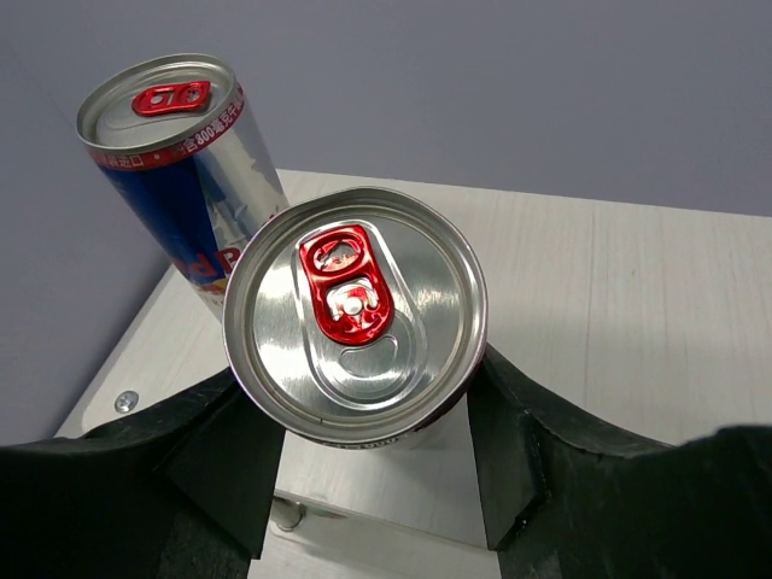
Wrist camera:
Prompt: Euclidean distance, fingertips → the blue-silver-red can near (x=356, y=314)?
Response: 1.8 inches

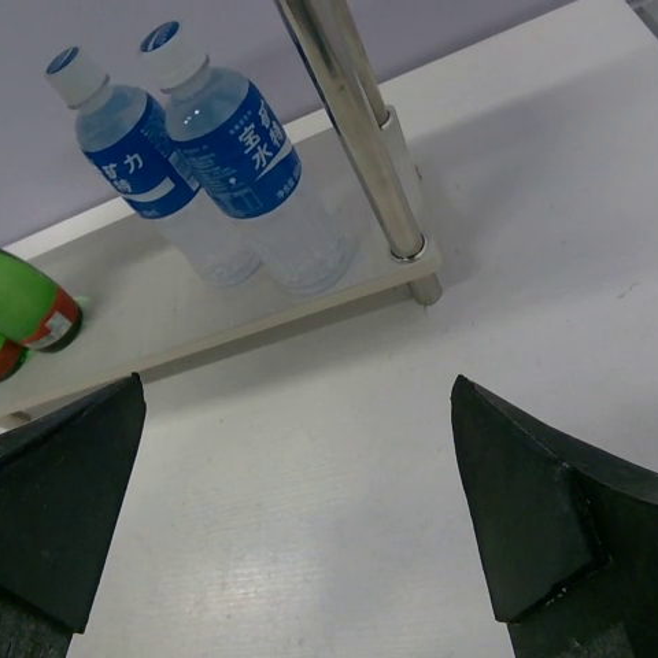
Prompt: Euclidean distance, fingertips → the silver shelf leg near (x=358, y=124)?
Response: 8.2 inches

